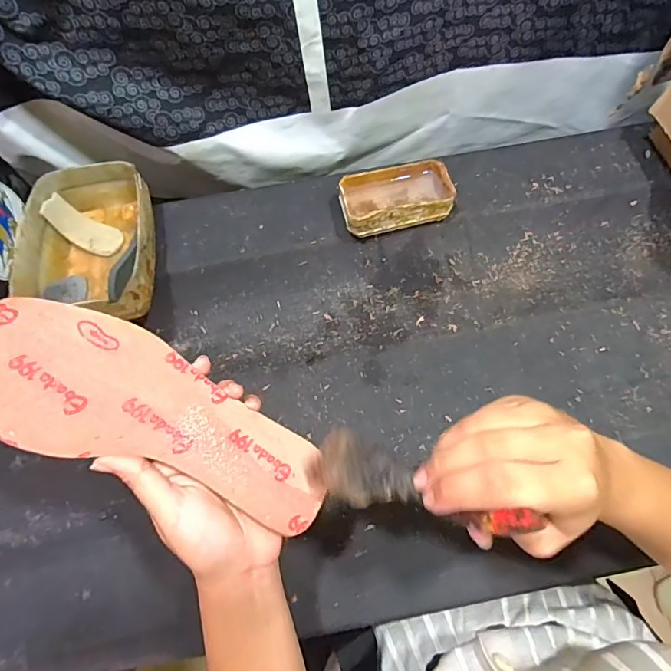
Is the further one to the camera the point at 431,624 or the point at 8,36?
the point at 8,36

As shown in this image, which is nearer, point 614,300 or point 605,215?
point 614,300

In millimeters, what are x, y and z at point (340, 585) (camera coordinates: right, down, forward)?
(6, 206, 405)

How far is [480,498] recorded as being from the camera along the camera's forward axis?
0.211 m

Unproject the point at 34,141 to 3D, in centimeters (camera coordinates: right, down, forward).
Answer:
(-44.8, -29.2, 65.2)

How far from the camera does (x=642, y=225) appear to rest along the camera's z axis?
1.734 ft

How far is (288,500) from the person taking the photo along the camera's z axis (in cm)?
31.2

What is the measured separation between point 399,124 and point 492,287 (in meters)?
0.366

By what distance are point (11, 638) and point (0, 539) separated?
0.263 ft

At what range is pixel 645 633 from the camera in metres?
0.381

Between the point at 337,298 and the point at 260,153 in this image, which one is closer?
the point at 337,298

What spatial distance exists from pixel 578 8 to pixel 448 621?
2.491ft

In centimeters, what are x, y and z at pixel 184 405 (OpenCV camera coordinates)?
(-9.7, 4.3, 30.1)

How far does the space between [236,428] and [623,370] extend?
378 mm

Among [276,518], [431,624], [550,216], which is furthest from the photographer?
[550,216]

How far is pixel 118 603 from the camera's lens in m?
0.426

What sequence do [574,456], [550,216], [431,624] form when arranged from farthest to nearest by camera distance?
[550,216]
[431,624]
[574,456]

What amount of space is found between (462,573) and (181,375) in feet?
0.946

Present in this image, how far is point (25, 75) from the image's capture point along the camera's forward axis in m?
0.520

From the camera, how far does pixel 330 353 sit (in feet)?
1.589

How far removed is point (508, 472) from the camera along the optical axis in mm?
211

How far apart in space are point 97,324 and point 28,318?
37 mm

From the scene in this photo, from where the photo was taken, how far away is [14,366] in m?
0.271
